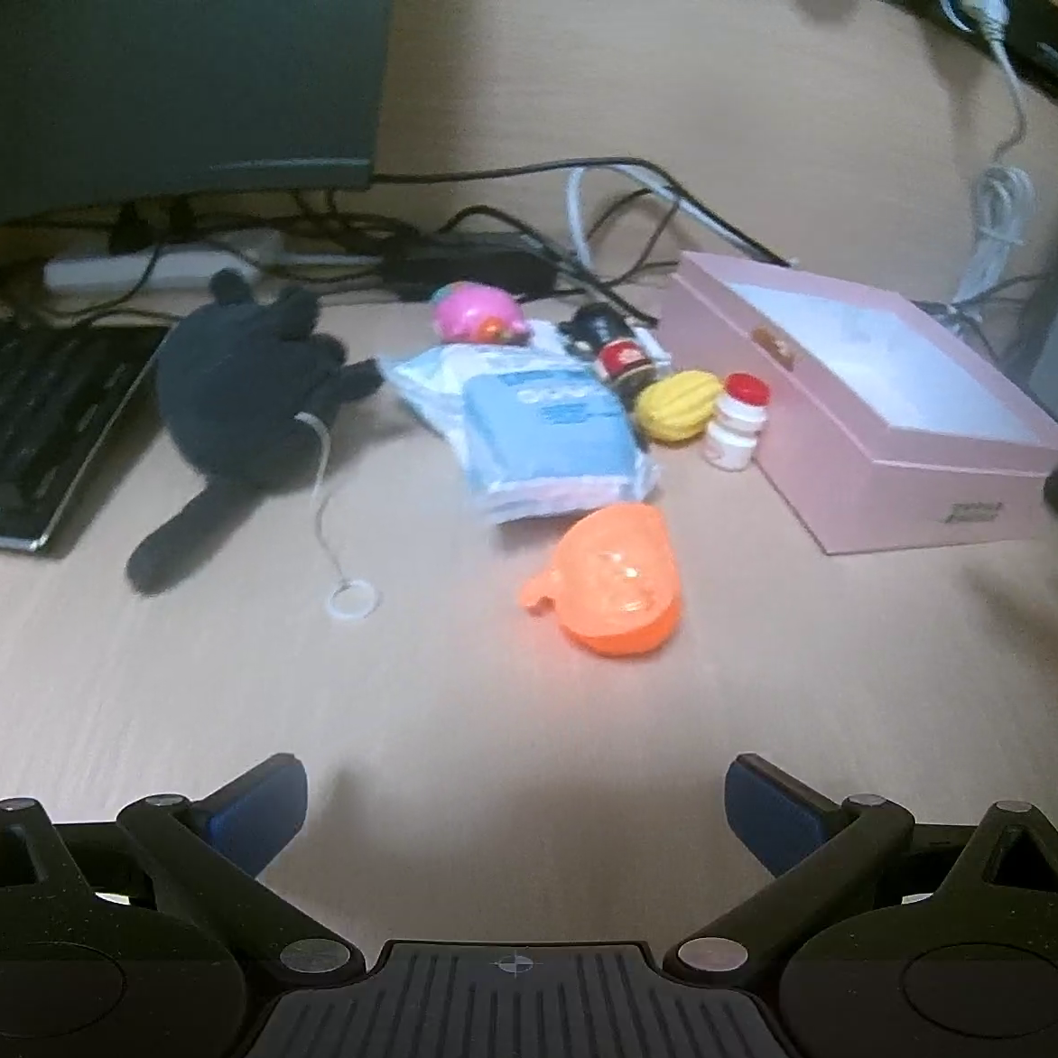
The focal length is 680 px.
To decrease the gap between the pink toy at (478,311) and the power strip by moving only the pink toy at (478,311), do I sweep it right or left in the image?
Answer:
Left.
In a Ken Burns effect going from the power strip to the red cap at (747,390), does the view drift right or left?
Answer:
Right.
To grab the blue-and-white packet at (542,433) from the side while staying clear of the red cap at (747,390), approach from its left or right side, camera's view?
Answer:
Left.
